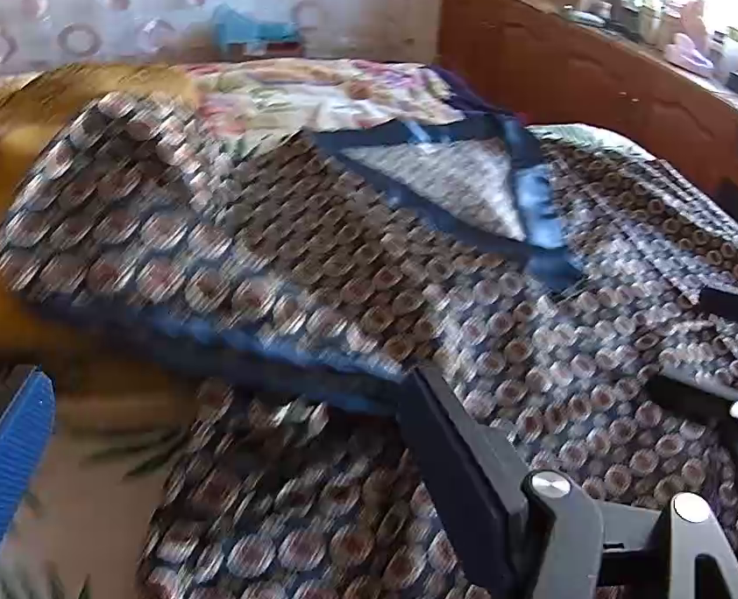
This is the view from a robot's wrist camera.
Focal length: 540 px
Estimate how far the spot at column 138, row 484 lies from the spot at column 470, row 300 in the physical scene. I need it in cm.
20.6 centimetres
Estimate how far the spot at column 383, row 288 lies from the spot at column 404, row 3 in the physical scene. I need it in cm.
213.6 centimetres
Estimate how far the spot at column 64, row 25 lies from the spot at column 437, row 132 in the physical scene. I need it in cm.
173.2 centimetres
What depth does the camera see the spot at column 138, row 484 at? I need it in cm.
19.4 centimetres
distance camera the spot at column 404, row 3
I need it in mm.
2049 millimetres
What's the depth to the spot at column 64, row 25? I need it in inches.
60.4 inches
